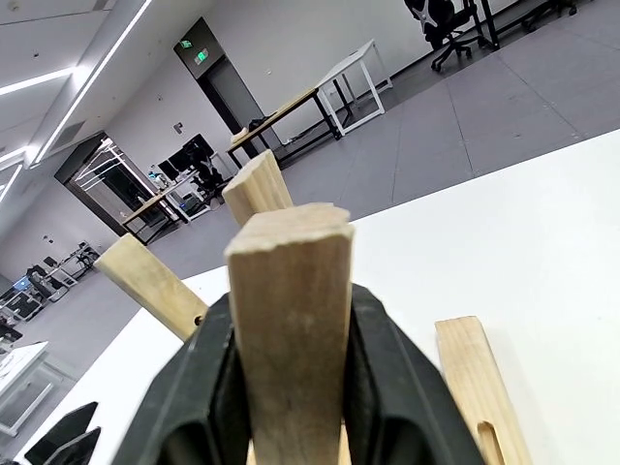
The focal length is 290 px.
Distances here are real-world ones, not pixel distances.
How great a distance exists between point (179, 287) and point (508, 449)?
271 millimetres

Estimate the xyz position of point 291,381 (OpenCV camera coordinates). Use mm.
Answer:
(-3, 28, 65)

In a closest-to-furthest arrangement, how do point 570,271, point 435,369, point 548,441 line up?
point 435,369
point 548,441
point 570,271

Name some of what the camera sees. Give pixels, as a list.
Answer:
- green sign (199,56)

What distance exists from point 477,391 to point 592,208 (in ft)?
0.71

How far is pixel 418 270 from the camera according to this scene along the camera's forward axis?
0.35 m

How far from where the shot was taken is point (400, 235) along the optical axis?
40.9 cm

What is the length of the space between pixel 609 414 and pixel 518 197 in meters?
0.24

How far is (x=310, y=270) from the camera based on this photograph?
0.06m

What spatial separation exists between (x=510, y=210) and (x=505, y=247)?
0.190 feet

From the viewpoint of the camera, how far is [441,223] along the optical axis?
0.38 meters

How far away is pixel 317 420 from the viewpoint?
0.229ft

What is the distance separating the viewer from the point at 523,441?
0.587ft

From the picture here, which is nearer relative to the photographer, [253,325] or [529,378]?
[253,325]

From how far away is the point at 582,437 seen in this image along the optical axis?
0.17 meters

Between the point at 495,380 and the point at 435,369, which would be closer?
the point at 435,369

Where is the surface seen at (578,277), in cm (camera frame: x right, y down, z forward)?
(22.3, 1.7, 23.9)

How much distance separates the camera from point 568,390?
192 mm
